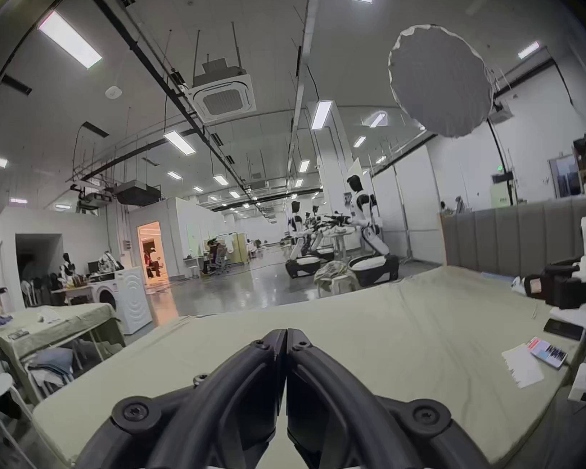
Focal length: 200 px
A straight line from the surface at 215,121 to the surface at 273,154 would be 136.2 inches long.
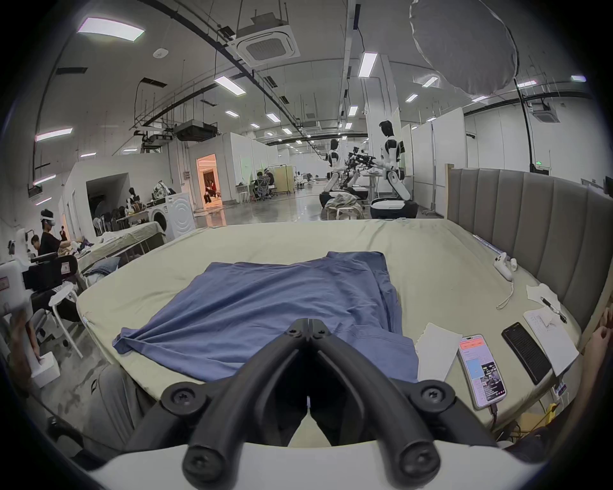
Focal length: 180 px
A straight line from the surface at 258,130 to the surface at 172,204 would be 281.9 inches long.
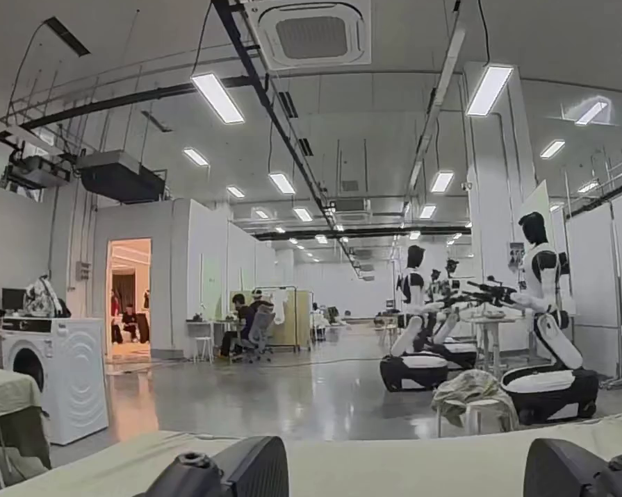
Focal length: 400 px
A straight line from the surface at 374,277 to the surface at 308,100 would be 159.8 inches long.
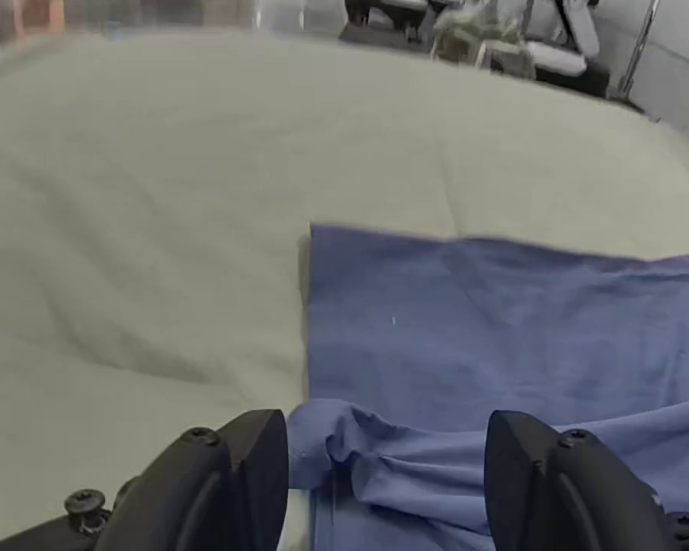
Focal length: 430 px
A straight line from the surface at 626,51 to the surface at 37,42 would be 151.5 inches long.
